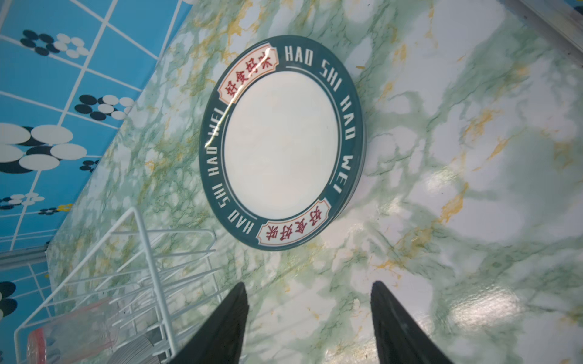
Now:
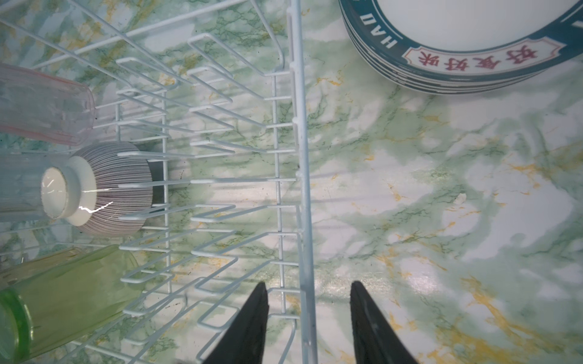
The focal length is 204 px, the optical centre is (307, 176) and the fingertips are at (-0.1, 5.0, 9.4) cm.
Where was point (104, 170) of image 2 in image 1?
out of view
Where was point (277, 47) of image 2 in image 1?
[209, 226]
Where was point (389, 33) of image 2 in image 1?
[248, 219]
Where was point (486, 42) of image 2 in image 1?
[299, 205]
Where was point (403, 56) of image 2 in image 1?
[256, 237]
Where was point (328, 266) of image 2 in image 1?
out of view
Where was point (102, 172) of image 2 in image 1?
out of view
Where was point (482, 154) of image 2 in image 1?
[353, 263]
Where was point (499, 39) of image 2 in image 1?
[305, 203]
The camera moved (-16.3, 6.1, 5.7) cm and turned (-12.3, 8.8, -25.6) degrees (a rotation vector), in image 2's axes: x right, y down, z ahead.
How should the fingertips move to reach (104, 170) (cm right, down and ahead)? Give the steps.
Match in image 1: out of view, so can't triangulate
Estimated depth ≈ 21.1 cm
Right of the camera ≈ -21.2 cm
Down from the camera ≈ -0.6 cm
From the fingertips = (right, down, depth) - fingertips = (-21.2, -0.6, 21.1) - (-0.1, 5.0, 9.4) = (-21.1, -5.6, 11.7) cm
Would closing now pinch that exact spot? no
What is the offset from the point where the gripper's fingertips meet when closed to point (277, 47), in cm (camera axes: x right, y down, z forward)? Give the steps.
Match in image 1: (209, 226)
Lens distortion: small
With the camera's turn undone = (209, 226) rotated by (12.3, -8.8, 25.6) degrees = (165, 127)
Parallax in x = 165 - 277 = -112 px
Pixels from centre = 165 - 307 = -142 px
Depth = (focal length * move right - pixels from centre * move ahead) / parallax = (204 * (-16.3) - (-142) * 5.7) / (-112) = (-3325.2 - (-809.4)) / (-112) = -2515.8 / (-112) = 22.5 cm
Right of the camera ≈ -3.4 cm
Down from the camera ≈ -13.5 cm
From the fingertips = (right, down, depth) - fingertips = (-3.4, -13.5, 22.5) - (-0.1, 5.0, 9.4) = (-3.3, -18.5, 13.1) cm
Would closing now pinch that exact spot? no
